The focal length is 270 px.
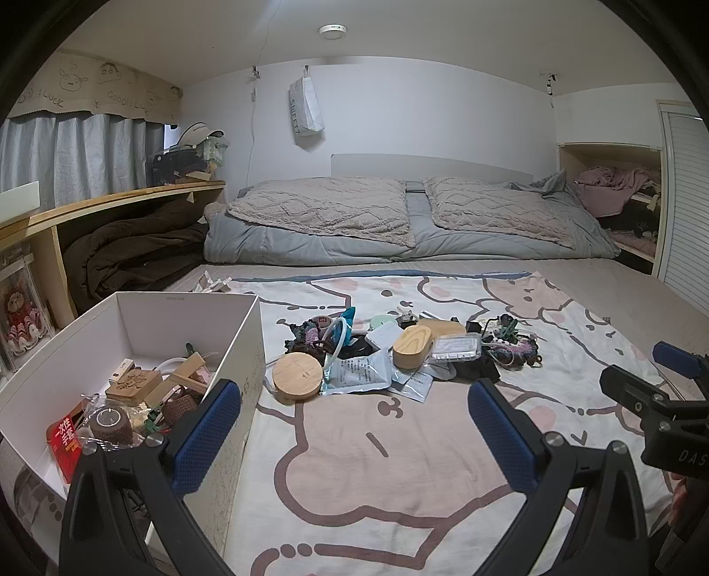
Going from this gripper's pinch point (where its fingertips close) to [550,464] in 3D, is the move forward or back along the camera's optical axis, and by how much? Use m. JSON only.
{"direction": "back", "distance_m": 0.081}

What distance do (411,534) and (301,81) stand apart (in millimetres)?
1470

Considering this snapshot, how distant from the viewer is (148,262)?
1.899 feet

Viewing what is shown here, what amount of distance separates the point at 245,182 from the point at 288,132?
1.091ft

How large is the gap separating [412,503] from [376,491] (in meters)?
0.035

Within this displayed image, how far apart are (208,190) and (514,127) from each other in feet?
5.455

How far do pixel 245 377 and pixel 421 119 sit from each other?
138.2 centimetres

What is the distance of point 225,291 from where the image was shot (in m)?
0.630

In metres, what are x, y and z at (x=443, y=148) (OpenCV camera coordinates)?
(0.466, -0.795, 1.168)

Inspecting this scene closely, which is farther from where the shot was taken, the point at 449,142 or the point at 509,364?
the point at 449,142

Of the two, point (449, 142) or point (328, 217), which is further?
point (449, 142)

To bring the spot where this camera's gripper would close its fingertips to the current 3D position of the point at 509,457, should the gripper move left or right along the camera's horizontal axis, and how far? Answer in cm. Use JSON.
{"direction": "right", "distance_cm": 5.1}

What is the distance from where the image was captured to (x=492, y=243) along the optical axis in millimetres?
926

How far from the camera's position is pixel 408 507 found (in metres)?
0.184

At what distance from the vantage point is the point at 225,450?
187 mm

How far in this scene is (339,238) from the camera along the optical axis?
0.916m

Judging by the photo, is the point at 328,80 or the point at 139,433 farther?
the point at 328,80

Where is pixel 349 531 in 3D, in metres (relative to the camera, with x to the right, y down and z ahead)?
(-0.002, 0.184, 0.165)

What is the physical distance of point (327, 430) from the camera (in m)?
0.278

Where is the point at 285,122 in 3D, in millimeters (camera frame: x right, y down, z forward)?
(-327, -893, 1093)

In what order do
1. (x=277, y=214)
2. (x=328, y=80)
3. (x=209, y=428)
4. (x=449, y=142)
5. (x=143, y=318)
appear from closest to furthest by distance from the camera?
(x=209, y=428)
(x=143, y=318)
(x=277, y=214)
(x=328, y=80)
(x=449, y=142)

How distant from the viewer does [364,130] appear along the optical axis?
44.50 inches

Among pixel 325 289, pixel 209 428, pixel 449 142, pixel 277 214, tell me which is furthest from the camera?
pixel 449 142

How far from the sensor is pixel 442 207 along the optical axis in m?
1.005

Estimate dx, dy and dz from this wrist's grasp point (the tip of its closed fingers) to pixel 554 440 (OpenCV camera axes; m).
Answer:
(0.061, 0.006, -0.073)

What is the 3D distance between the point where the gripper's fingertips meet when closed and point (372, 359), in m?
0.240

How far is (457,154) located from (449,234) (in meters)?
0.594
